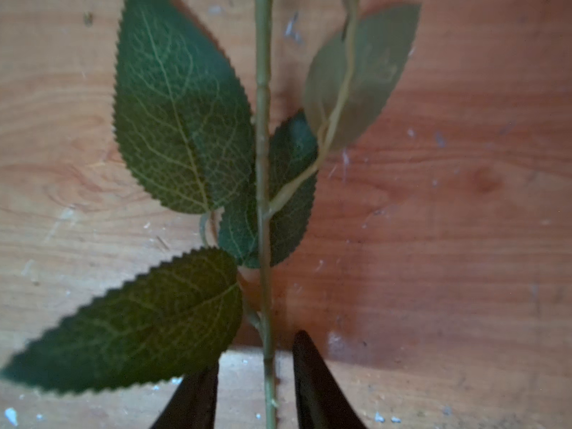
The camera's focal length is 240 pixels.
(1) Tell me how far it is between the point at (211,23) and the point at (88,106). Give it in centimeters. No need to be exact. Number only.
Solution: 5
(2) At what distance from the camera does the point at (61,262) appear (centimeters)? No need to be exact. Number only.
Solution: 9
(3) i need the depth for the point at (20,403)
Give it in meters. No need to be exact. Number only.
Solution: 0.10
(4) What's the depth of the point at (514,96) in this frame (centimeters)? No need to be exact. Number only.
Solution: 8
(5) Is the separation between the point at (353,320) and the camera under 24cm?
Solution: Yes.
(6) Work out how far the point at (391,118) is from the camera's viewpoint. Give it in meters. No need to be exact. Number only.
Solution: 0.08
